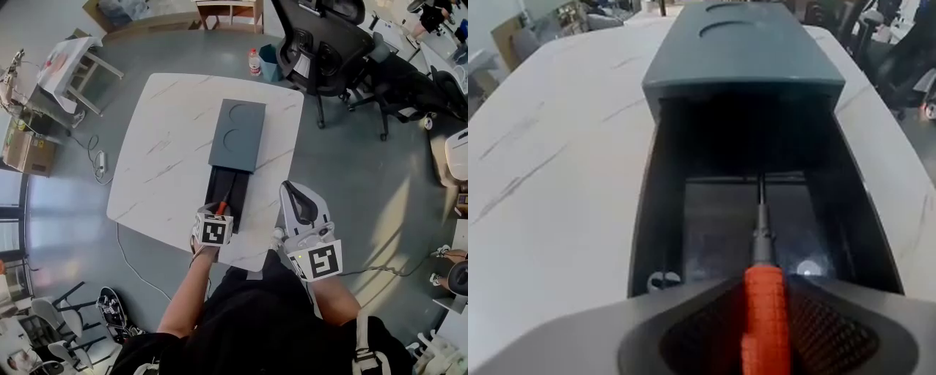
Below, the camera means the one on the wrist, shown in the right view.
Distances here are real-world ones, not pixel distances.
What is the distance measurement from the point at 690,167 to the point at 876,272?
16.2 centimetres

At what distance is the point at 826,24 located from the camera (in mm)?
577

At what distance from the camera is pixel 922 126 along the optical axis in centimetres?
97.3

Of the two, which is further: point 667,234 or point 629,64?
point 629,64

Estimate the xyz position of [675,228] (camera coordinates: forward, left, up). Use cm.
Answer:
(15.9, 2.0, -3.0)

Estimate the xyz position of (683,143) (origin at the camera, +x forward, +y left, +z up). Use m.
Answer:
(0.176, 0.016, 0.036)

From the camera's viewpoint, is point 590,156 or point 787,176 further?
point 590,156

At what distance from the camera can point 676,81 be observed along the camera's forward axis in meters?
0.142

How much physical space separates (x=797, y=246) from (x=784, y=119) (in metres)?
0.100

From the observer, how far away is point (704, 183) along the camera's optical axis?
18.8cm

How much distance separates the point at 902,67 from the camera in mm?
633

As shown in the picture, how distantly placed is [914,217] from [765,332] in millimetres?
159

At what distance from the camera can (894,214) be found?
12.9 cm

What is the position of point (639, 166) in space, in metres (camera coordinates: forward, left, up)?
(0.201, 0.058, 0.019)

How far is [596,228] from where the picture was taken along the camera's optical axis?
0.176m

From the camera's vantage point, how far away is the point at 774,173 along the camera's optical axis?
0.601 ft

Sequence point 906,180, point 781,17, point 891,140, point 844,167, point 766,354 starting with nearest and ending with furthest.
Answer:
point 766,354
point 844,167
point 906,180
point 891,140
point 781,17

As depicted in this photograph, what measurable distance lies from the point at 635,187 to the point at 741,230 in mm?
98

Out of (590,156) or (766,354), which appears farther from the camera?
(590,156)

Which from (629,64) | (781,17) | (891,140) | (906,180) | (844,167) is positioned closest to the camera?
(844,167)

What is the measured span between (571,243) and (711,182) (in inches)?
5.06

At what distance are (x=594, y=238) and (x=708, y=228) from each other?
9.3 centimetres

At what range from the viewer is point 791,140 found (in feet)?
0.528
